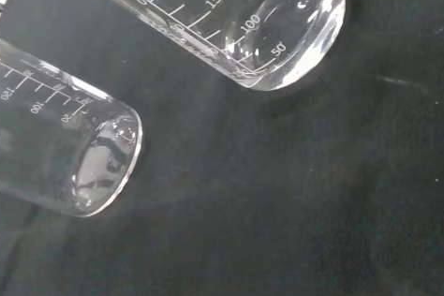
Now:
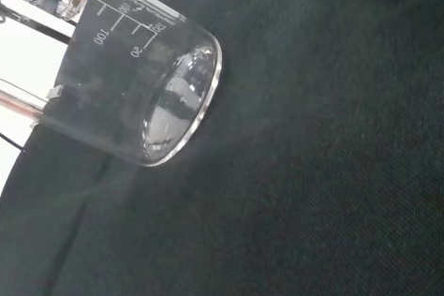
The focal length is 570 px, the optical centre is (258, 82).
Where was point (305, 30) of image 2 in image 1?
[209, 124]
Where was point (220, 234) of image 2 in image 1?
[148, 278]
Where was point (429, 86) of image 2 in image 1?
[288, 188]
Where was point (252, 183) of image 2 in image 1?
[171, 241]
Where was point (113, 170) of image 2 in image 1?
[46, 214]
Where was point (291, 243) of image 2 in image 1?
[201, 288]
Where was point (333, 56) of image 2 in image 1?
[228, 151]
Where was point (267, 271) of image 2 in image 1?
out of view
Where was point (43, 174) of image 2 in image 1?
out of view
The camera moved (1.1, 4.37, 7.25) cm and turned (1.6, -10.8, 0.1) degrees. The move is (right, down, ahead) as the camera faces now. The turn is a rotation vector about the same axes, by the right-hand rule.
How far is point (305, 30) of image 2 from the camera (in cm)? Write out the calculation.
In image 1: (209, 124)
Lens distortion: small
Without the rotation = (209, 124) rotated by (-1.6, 10.8, -0.1) degrees = (317, 140)
Parallax in y = 140 - 30 = 110 px
Pixels from centre = 140 - 82 = 58 px
Depth = (focal length * move down - pixels from centre * move ahead) / parallax = (570 * 4.37 - 58 * 7.25) / 110 = (2490.9 - 420.5) / 110 = 2070.4 / 110 = 18.8 cm
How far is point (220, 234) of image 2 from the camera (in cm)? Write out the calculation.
In image 1: (148, 278)
Lens distortion: small
Without the rotation = (148, 278) rotated by (-1.6, 10.8, -0.1) degrees = (257, 292)
Parallax in y = 292 - 234 = 58 px
Pixels from centre = 292 - 82 = 210 px
Depth = (focal length * move down - pixels from centre * move ahead) / parallax = (570 * 4.37 - 210 * 7.25) / 58 = (2490.9 - 1522.5) / 58 = 968.4 / 58 = 16.7 cm
